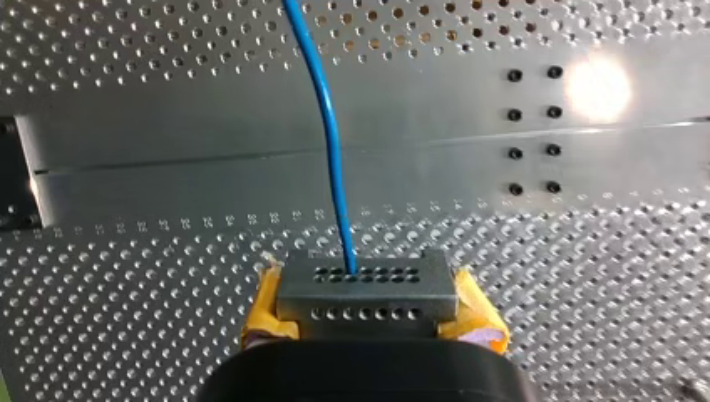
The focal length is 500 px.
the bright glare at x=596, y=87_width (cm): 5
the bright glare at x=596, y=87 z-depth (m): 0.39
